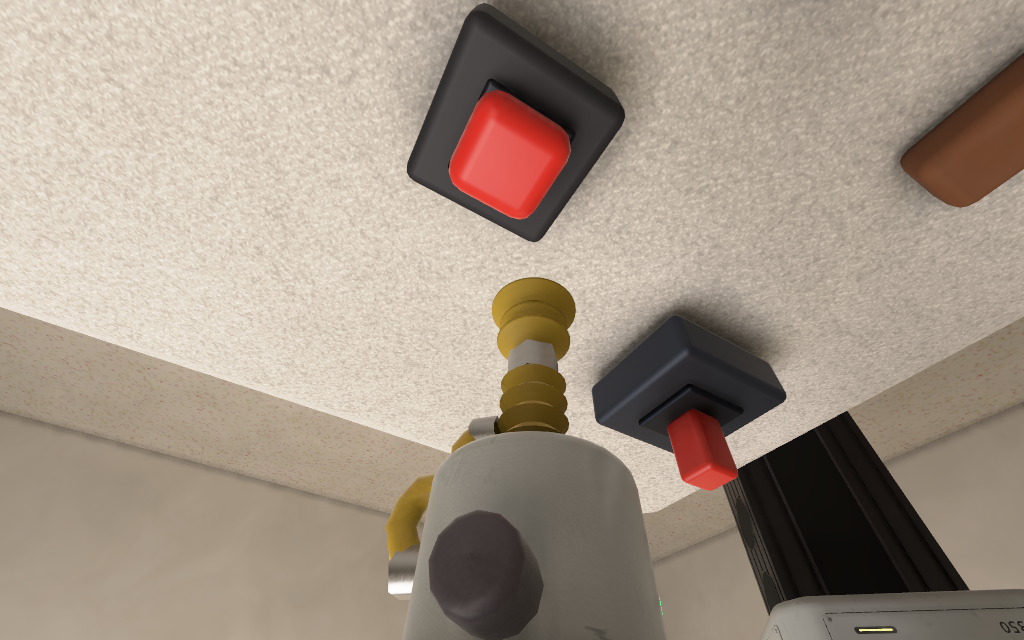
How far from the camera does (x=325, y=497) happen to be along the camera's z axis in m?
2.44

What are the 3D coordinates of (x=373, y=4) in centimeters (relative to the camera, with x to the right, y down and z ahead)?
(-8.3, -18.9, 25.0)

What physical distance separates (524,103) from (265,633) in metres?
2.59

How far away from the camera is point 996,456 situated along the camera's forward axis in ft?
5.45

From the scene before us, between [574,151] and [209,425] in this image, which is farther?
[209,425]

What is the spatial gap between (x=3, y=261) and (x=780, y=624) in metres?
1.03

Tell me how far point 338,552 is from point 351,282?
2441 mm

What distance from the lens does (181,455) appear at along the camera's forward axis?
2191mm

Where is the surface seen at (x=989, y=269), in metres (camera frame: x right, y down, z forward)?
(0.403, -0.043, 0.353)

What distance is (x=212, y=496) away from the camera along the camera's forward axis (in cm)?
217.1

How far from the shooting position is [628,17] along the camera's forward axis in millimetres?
250

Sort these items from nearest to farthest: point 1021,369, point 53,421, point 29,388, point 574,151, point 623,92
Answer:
point 574,151 < point 623,92 < point 1021,369 < point 29,388 < point 53,421

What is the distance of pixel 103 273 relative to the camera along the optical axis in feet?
1.29

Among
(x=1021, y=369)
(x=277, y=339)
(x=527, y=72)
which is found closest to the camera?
(x=527, y=72)

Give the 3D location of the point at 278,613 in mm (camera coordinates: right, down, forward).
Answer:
(-1118, 1405, 2003)

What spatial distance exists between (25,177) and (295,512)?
8.004ft

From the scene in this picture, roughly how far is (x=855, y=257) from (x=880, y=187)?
62mm

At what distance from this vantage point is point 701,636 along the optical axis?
94.71 inches

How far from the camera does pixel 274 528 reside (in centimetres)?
221.5

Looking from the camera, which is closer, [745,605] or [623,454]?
[623,454]

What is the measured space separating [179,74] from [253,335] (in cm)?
24.7

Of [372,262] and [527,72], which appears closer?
[527,72]

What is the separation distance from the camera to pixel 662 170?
1.013 ft
